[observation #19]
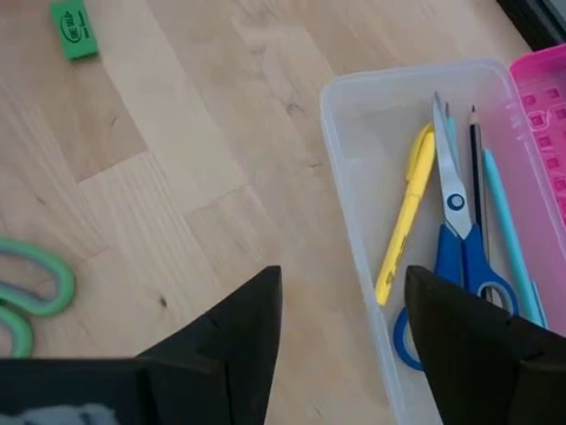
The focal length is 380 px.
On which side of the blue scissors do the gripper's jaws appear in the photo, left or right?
left

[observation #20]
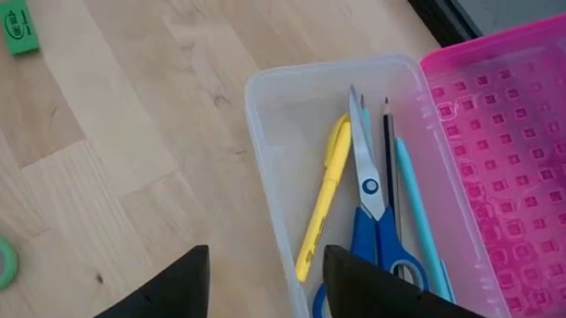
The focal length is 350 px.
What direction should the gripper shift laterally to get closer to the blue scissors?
right

